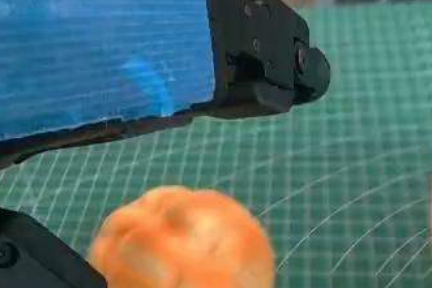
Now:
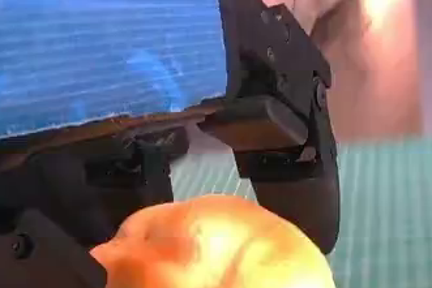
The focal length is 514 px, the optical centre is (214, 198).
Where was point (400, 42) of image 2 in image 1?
out of view
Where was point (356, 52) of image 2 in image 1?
out of view
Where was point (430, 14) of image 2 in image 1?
out of view
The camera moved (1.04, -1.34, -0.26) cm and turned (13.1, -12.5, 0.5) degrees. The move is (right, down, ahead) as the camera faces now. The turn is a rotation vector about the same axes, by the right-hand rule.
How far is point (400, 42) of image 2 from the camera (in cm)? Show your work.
In image 1: out of view, so can't triangulate
Depth by eye ≈ 219.5 cm
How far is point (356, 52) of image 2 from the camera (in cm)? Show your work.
In image 1: out of view, so can't triangulate
Depth by eye ≈ 223.1 cm
